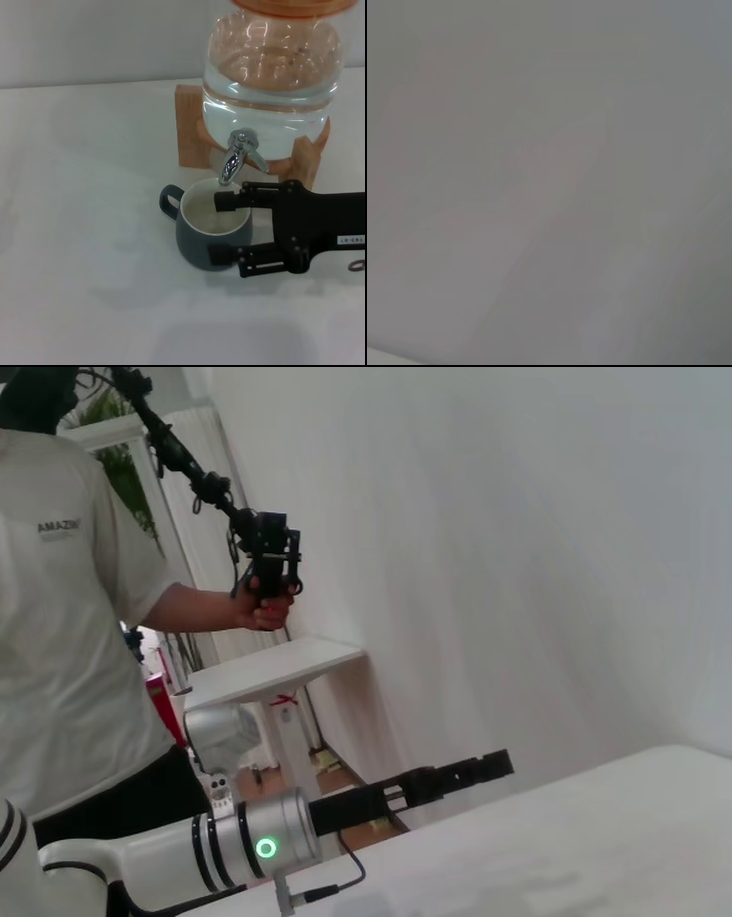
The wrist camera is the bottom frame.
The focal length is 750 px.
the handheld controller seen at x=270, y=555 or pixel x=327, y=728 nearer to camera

handheld controller seen at x=270, y=555

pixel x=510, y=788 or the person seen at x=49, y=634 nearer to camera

person seen at x=49, y=634

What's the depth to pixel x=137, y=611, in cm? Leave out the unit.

117.1

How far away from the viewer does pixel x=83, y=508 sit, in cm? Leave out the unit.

107.6

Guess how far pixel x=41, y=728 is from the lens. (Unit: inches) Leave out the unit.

40.4

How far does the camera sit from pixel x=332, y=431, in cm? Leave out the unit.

162.6

